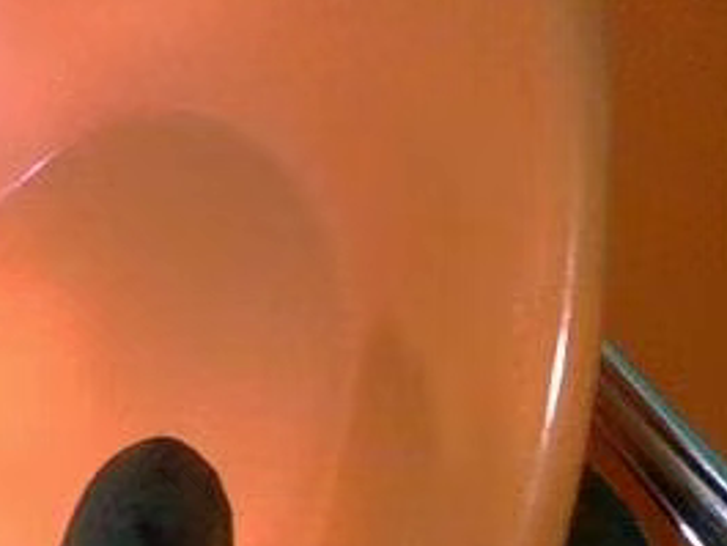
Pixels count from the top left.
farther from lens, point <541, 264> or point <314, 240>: point <314, 240>
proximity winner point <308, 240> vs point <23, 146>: point <308, 240>
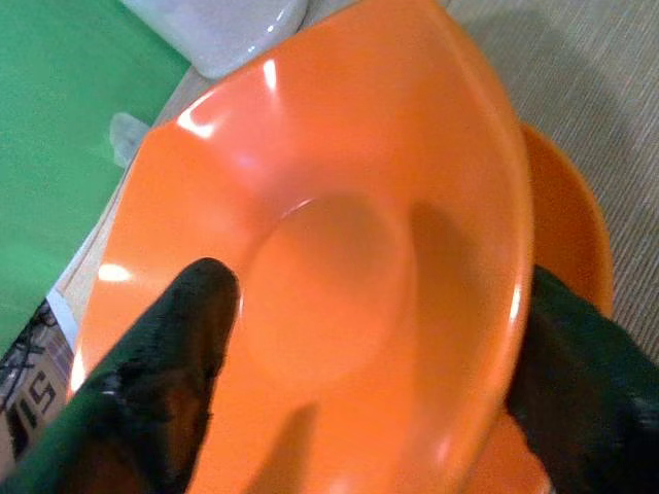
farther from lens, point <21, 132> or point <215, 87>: point <21, 132>
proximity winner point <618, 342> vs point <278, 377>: point <618, 342>
